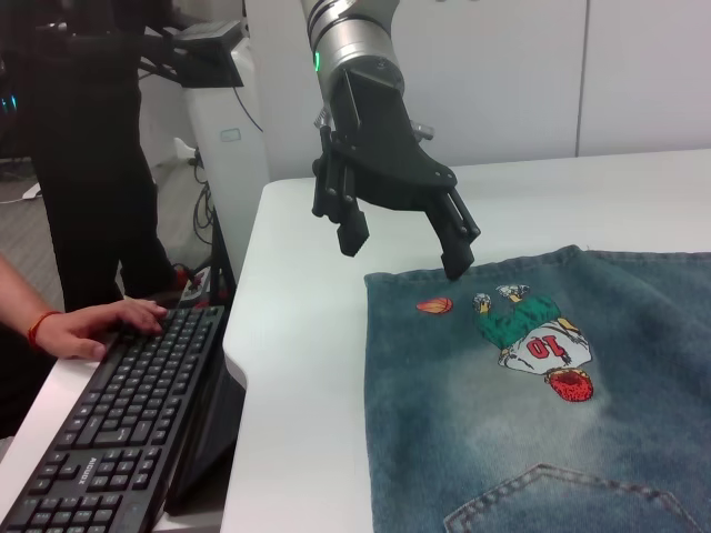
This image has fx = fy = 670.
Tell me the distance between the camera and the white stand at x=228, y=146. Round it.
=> I'd estimate 159cm.
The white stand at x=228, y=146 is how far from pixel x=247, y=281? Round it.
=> Straight line: 103cm.
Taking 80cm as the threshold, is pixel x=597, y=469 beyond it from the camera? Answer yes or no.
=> no
